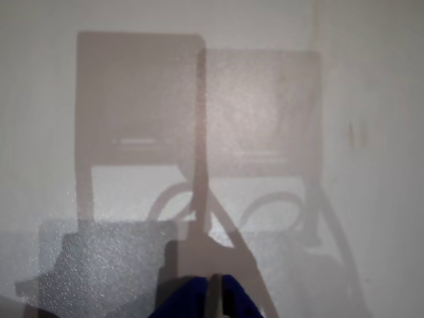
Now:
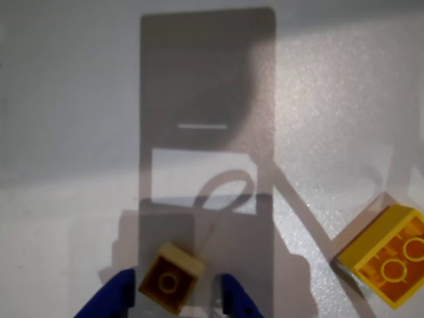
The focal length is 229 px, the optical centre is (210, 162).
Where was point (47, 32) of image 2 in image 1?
out of view
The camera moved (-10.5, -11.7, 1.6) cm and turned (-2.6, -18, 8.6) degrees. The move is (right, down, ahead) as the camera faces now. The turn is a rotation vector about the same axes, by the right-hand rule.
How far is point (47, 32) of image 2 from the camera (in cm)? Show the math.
Match in image 1: out of view, so can't triangulate
Depth: about 14.2 cm
